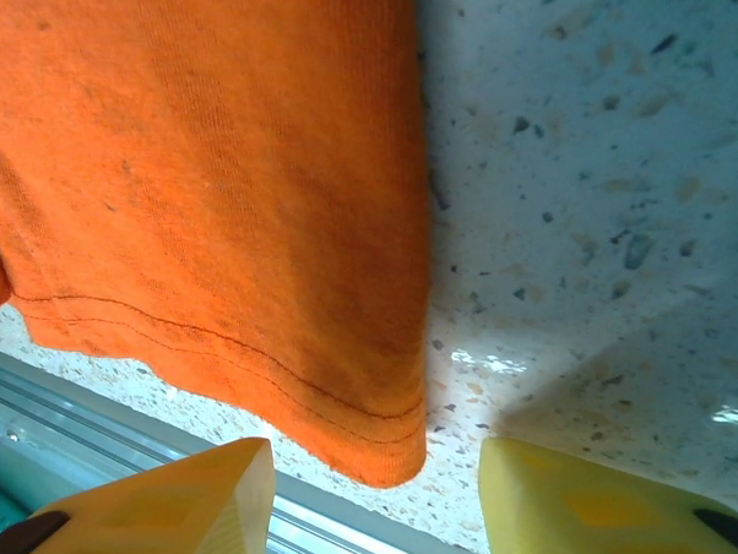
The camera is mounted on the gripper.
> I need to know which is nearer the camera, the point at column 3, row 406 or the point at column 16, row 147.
the point at column 16, row 147
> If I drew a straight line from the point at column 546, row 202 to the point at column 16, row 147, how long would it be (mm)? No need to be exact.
110 mm
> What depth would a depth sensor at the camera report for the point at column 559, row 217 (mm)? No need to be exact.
61 mm
